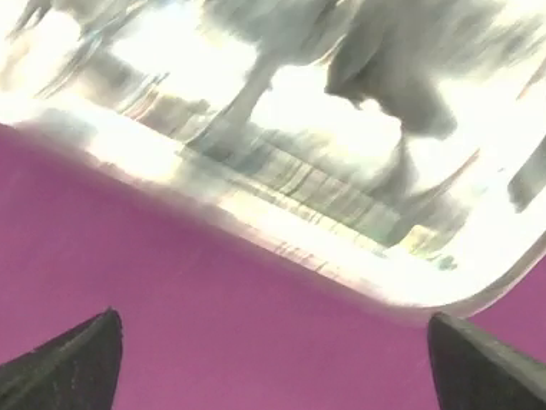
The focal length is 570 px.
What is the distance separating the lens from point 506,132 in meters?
0.19

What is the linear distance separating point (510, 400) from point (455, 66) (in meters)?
0.12

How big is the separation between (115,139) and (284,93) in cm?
6.7

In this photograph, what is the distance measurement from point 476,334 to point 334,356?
0.13 meters

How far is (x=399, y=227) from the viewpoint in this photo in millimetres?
210

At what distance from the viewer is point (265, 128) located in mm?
202

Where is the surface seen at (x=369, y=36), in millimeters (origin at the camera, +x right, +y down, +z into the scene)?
(30, -52, 181)

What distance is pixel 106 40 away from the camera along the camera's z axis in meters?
0.20

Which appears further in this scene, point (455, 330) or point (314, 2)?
point (314, 2)

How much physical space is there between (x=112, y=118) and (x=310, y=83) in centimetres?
7.4

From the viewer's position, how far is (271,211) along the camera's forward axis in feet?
0.71

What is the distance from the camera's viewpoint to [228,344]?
0.25 meters

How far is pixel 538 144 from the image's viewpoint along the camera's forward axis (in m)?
0.19

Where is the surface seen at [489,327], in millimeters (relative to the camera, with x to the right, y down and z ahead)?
(88, 50, 224)

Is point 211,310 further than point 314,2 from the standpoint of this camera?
Yes

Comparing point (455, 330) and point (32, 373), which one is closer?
point (32, 373)

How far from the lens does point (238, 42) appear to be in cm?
18.9

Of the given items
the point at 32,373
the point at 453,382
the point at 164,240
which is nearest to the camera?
the point at 32,373

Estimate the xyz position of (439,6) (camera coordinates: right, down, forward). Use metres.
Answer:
(0.050, -0.059, 0.173)

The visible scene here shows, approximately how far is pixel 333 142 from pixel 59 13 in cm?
10.2

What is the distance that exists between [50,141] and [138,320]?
89 millimetres

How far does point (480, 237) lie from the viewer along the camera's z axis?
20.6 centimetres

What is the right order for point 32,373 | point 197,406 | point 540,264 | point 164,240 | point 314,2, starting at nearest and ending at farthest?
point 32,373, point 314,2, point 540,264, point 164,240, point 197,406
